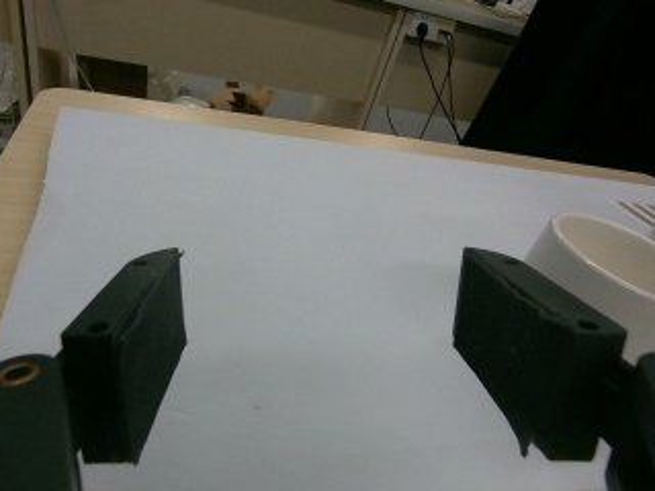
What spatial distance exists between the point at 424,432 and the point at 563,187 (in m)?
0.370

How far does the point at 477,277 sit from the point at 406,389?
0.372 feet

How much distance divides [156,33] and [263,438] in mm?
1513

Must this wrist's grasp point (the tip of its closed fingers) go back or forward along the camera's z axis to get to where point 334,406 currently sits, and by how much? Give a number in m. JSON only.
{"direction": "forward", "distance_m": 0.064}

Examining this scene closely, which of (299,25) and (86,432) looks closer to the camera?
(86,432)

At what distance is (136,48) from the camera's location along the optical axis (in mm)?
1378

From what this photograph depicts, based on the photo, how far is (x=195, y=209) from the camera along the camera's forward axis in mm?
258

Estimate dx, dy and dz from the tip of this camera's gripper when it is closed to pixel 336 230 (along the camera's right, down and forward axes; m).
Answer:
(0.006, -0.017, 0.169)

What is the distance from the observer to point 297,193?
305 millimetres

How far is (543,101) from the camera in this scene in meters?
1.345

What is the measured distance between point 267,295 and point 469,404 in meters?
0.104

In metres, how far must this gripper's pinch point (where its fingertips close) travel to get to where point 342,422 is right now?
0.086

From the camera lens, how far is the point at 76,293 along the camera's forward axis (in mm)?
184

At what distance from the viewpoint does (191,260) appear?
222 millimetres

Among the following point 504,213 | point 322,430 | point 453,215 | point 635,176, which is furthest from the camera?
point 635,176

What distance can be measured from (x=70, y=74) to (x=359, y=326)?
162.3 cm

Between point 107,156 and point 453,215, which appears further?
point 453,215

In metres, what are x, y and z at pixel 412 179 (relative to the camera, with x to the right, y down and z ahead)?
(0.070, -0.056, 0.379)

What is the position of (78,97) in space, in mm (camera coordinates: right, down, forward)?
(-223, -133, 376)

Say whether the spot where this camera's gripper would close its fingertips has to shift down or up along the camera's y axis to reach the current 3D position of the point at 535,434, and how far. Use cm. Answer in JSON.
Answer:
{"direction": "down", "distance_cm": 2.6}

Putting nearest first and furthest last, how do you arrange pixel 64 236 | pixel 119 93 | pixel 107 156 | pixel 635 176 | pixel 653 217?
pixel 64 236 → pixel 107 156 → pixel 653 217 → pixel 635 176 → pixel 119 93

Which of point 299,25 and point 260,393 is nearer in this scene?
point 260,393

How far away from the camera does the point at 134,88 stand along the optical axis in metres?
1.579

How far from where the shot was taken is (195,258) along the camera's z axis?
22.4 cm

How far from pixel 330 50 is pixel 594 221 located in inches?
58.88

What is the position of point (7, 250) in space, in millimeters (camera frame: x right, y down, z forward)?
(-164, 3, 212)

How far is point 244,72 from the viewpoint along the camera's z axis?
1.522 metres
